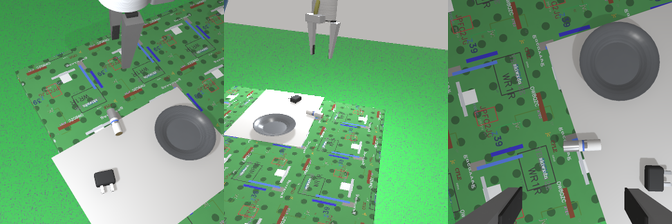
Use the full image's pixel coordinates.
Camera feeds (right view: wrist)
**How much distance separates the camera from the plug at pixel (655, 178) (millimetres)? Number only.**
331

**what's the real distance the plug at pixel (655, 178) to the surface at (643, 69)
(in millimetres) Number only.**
206

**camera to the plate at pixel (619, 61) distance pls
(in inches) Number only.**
14.3

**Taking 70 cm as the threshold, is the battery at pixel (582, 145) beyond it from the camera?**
No

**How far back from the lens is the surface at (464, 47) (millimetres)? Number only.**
394

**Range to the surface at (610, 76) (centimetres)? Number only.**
36.4

